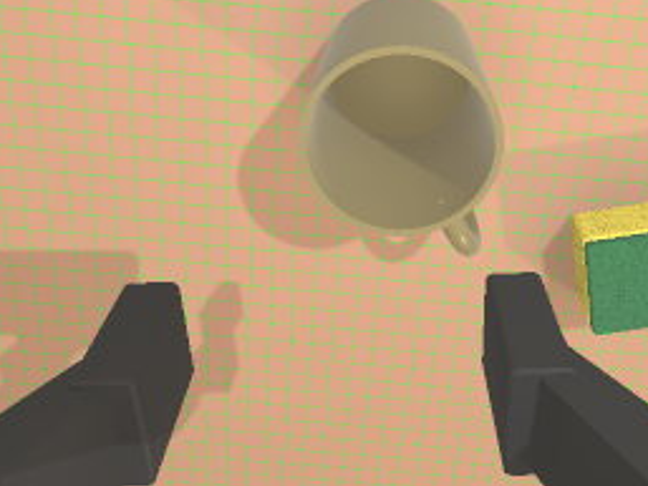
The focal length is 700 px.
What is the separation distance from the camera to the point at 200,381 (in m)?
0.449

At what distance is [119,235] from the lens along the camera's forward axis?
401 mm

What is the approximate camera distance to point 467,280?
1.298ft

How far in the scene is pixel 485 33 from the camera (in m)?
0.324

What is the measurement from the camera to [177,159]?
37.4 cm

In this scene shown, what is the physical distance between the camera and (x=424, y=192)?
29.3 centimetres

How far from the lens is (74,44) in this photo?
1.140ft

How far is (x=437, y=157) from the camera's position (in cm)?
31.7
